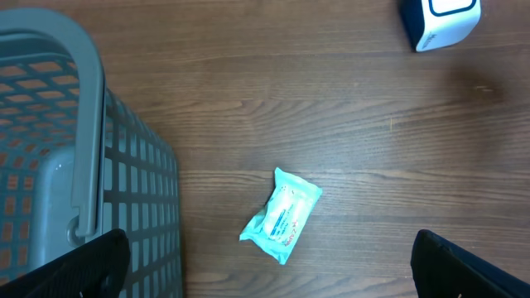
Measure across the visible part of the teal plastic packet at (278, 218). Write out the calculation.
Actual span ≈ 12.3 cm
Endpoints: (262, 249), (301, 178)
Span in the image = √((301 − 262)² + (249 − 178)²) = 81 px
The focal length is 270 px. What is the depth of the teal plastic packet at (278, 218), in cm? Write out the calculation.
Distance from the camera = focal length × actual span / span in the image = 270 × 12.3 / 81 = 41.0 cm
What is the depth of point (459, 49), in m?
0.468
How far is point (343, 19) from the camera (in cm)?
49.4
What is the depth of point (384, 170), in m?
0.435
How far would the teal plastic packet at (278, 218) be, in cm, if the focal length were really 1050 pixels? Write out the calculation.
Distance from the camera = focal length × actual span / span in the image = 1050 × 12.3 / 81 = 159.4 cm
